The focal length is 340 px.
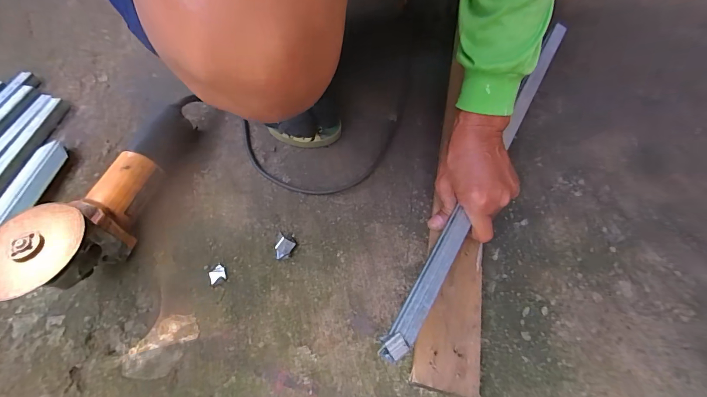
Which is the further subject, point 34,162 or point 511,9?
point 34,162

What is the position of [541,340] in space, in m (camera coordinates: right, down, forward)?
(0.193, 0.147, 0.346)

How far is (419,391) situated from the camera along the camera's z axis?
0.329m

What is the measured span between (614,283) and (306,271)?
34.5 centimetres

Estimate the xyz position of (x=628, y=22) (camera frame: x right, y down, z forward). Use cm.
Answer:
(53.3, -34.1, 65.1)

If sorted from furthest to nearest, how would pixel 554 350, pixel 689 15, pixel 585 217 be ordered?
1. pixel 689 15
2. pixel 585 217
3. pixel 554 350

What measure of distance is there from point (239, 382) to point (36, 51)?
0.760 meters

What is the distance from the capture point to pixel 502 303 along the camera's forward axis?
1.208 ft

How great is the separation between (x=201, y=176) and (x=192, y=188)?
22 millimetres

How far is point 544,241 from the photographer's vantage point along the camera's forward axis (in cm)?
40.5

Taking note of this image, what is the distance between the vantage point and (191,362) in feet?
1.159

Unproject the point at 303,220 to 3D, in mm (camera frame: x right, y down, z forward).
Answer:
(-64, 29, 434)

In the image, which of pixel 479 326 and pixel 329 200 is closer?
pixel 479 326

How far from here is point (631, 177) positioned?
448mm

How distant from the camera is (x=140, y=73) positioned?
0.596 meters

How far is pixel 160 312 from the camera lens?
0.381 m

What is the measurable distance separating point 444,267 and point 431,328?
66 millimetres

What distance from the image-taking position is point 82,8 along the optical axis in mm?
725

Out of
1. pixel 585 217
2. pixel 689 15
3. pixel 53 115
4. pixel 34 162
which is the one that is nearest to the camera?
pixel 585 217

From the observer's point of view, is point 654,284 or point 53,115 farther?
point 53,115

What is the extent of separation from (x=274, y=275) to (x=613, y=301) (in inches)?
14.87

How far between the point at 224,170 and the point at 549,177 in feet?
1.476

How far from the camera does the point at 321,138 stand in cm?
48.5
